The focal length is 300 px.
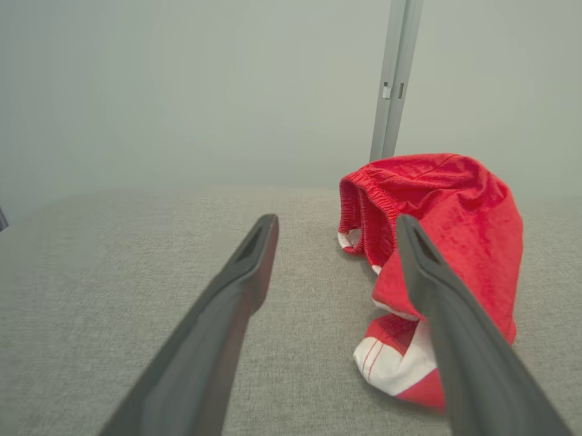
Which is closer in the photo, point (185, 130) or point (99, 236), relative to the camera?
point (99, 236)

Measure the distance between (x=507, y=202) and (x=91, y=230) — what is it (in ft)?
1.409

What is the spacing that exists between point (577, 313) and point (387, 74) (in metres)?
0.594

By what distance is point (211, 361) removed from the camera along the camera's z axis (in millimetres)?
63

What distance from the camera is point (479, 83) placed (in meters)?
0.658

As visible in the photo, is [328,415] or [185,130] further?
[185,130]

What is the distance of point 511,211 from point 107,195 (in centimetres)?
49.7

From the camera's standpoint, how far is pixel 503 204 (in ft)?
0.712

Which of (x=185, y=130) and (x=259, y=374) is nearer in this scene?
(x=259, y=374)

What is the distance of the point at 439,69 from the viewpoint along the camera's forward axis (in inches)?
25.52

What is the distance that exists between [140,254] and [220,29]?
52.5 centimetres

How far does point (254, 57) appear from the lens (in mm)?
644

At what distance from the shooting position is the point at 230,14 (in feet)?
1.988

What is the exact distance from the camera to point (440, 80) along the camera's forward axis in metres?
0.660

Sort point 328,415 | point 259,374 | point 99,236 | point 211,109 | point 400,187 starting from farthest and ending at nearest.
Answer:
point 211,109 > point 99,236 > point 400,187 > point 259,374 > point 328,415

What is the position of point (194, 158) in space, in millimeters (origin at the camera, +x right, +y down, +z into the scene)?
(-239, -149, 767)

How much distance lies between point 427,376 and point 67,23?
86.2 cm

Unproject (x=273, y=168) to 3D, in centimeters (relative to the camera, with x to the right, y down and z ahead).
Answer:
(-4.5, -13.0, 77.3)

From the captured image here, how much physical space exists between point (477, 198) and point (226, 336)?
23.3cm

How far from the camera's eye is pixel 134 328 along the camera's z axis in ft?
0.806

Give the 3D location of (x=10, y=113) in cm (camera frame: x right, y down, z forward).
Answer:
(-64.5, -24.1, 72.0)

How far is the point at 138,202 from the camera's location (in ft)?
1.381

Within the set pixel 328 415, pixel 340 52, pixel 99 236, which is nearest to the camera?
pixel 328 415
